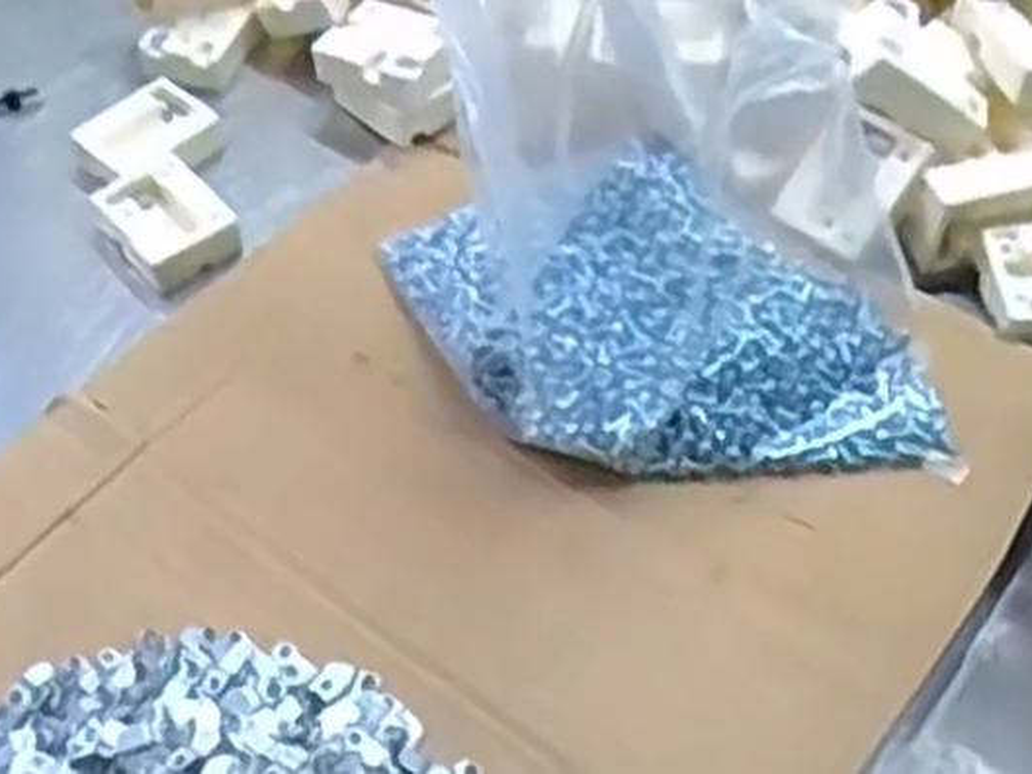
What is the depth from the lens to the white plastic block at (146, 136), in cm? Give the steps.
Opposite edges: (91, 174), (206, 104)
Physical span parallel to the image plane: about 3.9 cm
Span in pixels = sqrt((206 - 91)^2 + (174 - 104)^2) = 135 px
Focal length: about 1430 px
Distance from the camera = focal length * physical span / span in pixels = 1430 * 3.9 / 135 = 41.3 cm
